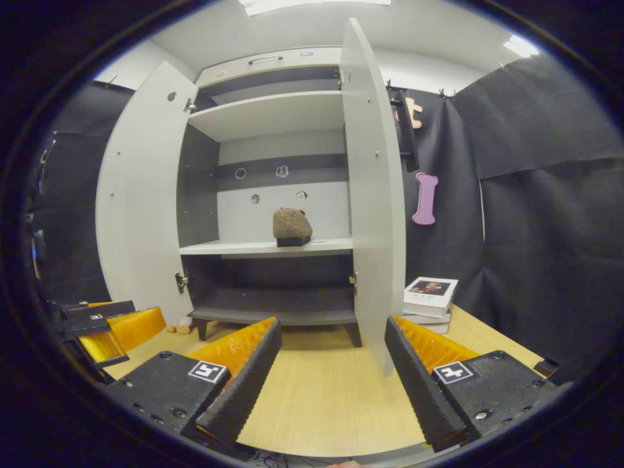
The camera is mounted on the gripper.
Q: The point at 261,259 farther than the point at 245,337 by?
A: about 643 mm
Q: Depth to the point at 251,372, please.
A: about 78 mm
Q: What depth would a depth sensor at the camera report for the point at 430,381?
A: about 55 mm
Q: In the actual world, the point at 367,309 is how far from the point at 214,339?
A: about 526 mm
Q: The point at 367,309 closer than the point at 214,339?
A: yes
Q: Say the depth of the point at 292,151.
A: about 715 mm
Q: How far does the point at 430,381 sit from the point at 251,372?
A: about 84 mm
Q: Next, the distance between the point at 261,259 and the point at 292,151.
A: about 464 mm
